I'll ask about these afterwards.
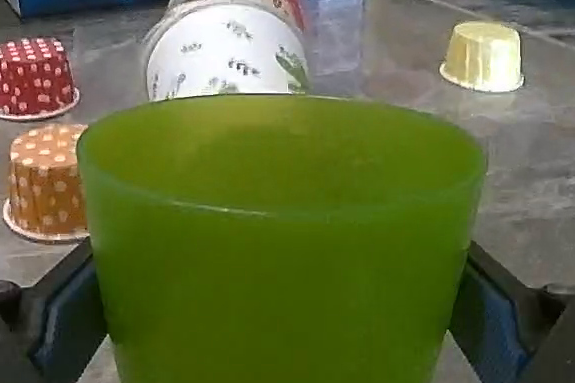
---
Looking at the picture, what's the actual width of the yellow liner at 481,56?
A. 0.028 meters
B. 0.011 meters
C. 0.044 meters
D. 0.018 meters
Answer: C
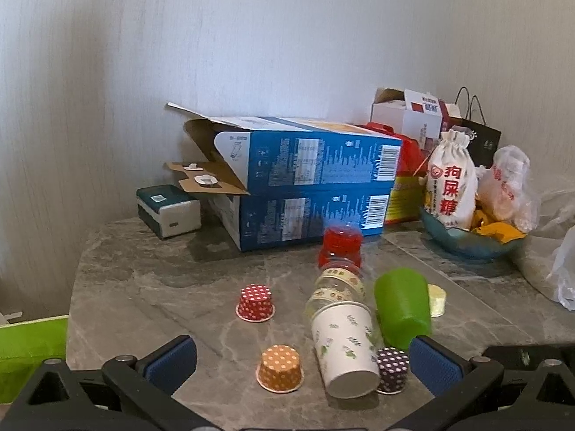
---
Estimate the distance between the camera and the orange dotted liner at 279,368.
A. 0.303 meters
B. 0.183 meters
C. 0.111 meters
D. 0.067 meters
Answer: A
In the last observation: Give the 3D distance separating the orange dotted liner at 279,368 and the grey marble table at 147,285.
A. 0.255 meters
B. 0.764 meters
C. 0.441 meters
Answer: A
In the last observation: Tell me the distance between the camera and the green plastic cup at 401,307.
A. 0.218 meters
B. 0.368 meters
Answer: B
